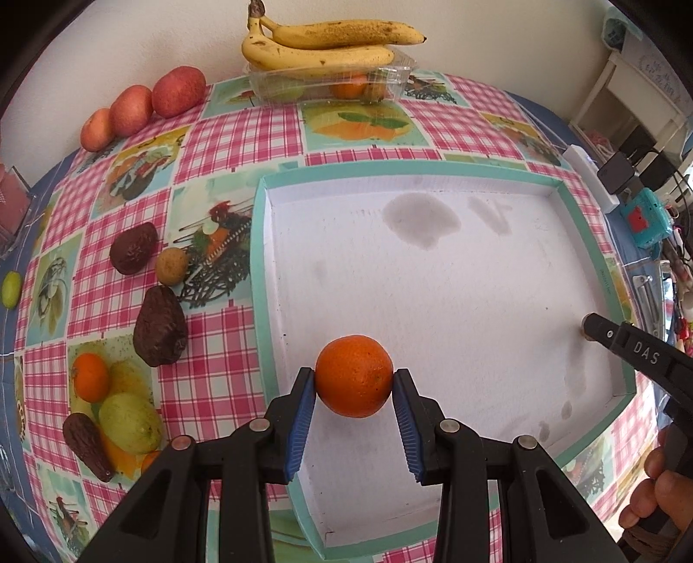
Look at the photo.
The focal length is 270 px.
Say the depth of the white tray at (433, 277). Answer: 17.1 cm
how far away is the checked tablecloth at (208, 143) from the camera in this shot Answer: 20.0 cm
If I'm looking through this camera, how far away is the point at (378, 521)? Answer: 12.0 cm
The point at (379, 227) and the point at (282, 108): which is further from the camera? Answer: the point at (282, 108)
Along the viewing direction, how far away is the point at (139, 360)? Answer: 13.9 cm
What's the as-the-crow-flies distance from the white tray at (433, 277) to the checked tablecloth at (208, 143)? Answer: 24.4 cm
